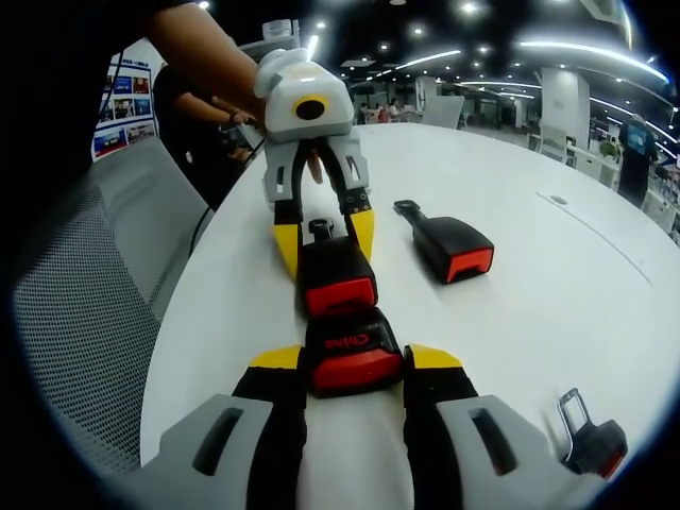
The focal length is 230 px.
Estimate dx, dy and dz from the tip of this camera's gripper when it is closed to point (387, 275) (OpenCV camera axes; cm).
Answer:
(2.9, -4.1, 6.0)

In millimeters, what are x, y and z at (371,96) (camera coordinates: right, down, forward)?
(675, -4377, 5234)

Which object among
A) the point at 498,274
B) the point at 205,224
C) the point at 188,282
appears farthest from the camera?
the point at 205,224

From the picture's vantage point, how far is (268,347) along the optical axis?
13.6cm

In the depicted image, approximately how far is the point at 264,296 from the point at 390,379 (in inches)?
4.89

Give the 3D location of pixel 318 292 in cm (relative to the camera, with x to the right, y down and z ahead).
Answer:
(-1.8, 2.6, 13.7)

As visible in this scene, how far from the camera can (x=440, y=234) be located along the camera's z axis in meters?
0.180

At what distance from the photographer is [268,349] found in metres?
0.135

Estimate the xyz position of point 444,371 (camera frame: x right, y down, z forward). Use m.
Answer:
(0.040, 0.049, 0.076)

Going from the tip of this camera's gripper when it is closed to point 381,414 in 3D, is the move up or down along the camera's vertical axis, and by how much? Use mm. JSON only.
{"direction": "down", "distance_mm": 24}

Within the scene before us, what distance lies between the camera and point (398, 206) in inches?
10.95

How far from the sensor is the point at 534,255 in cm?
17.7

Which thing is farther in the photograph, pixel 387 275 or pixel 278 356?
pixel 387 275

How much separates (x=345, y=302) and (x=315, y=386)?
0.186 ft

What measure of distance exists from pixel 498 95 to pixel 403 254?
666.1cm

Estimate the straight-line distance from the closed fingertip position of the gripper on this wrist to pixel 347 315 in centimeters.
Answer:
2.5

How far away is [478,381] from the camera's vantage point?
97 mm

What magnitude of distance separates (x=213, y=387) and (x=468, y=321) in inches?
7.07

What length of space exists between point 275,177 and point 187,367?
6.86 inches

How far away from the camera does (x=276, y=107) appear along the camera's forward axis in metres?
0.137

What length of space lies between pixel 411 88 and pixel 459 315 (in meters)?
7.027

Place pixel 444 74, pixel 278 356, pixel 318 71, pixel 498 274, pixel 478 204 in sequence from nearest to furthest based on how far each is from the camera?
1. pixel 278 356
2. pixel 318 71
3. pixel 498 274
4. pixel 478 204
5. pixel 444 74

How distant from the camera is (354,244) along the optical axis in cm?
18.2

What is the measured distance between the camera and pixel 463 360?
11.2 cm

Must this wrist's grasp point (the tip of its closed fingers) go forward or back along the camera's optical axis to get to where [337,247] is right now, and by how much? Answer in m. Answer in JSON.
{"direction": "forward", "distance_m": 0.055}

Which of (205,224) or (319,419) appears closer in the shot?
(319,419)
